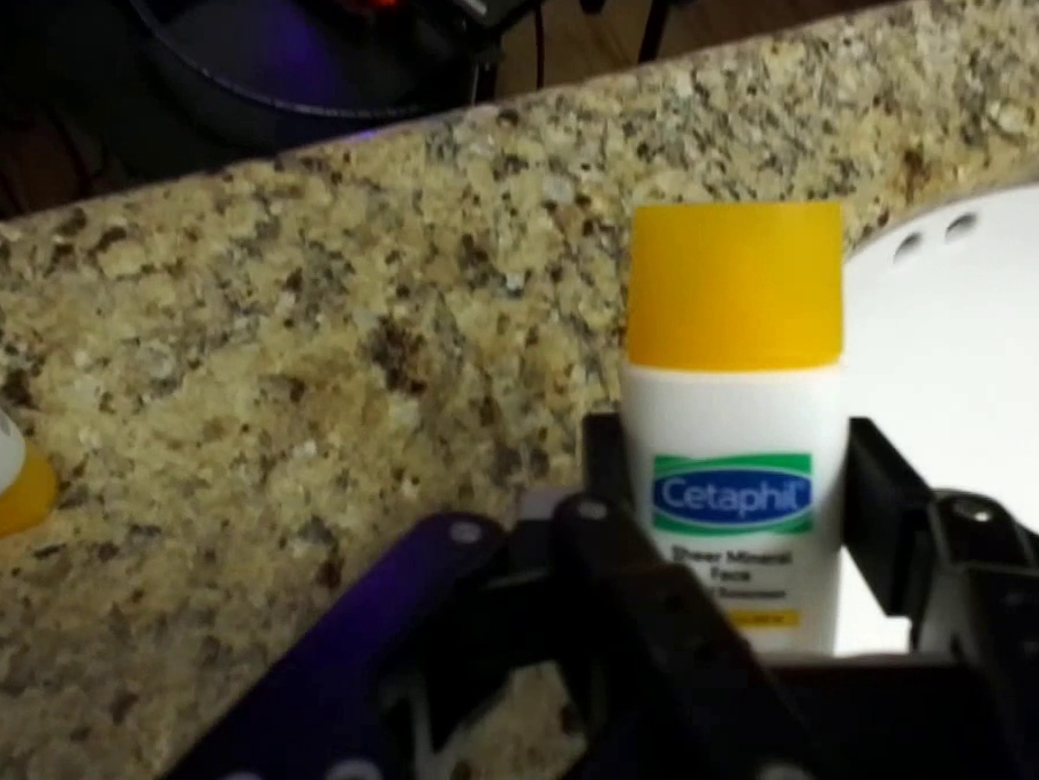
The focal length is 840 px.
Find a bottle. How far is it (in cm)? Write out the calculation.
Location: (736, 407)
Endpoints: (623, 428), (848, 428)
Size in pixels = 848 - 623 = 225 px
Physical size ≈ 3.9 cm
Distance = focal length * physical size / size in pixels = 840 * 3.9 / 225 = 14.6 cm
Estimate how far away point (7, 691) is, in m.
0.203
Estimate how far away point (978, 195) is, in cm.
32.9
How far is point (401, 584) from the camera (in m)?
0.107
